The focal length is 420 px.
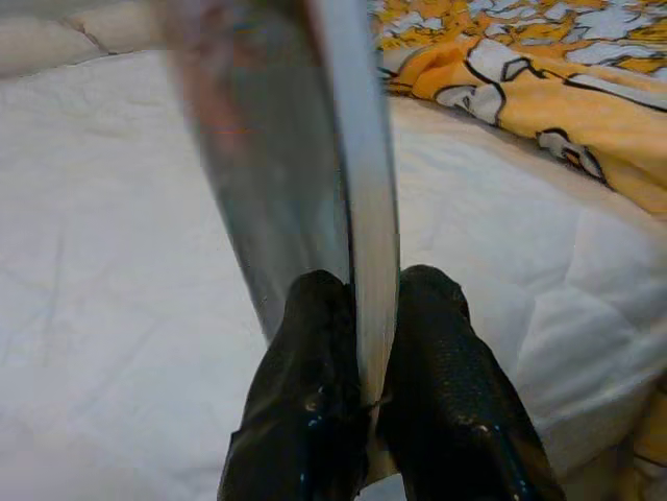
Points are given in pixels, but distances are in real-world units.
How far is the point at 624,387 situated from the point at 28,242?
1.976 feet

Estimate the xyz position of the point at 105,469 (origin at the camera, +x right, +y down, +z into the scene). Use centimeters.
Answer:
(-14.6, 14.2, 26.9)

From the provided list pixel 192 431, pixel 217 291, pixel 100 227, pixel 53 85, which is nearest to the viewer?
pixel 192 431

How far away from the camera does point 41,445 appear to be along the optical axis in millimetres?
274

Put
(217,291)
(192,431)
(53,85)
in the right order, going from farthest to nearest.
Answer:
(53,85)
(217,291)
(192,431)

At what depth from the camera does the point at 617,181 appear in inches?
16.18

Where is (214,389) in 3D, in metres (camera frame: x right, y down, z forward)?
(-0.085, 0.101, 0.299)

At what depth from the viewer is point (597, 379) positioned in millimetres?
383

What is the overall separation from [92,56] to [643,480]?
4.322ft

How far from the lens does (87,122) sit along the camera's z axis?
0.70 metres

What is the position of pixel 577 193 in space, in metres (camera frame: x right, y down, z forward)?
(0.242, -0.052, 0.420)

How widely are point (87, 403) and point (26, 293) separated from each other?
14.4 cm

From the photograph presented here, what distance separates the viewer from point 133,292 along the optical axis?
0.36m

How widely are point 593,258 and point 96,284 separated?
443 mm

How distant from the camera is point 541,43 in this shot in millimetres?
762

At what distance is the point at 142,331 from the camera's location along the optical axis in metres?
0.33

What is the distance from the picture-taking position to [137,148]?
595 mm

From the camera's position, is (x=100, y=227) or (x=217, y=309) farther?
(x=100, y=227)

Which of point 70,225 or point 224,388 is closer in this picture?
point 224,388

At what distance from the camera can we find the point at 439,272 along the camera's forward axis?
76mm

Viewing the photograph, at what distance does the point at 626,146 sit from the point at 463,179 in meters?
0.15

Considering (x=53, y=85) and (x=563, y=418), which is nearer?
(x=563, y=418)

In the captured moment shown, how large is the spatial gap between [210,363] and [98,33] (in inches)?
41.99
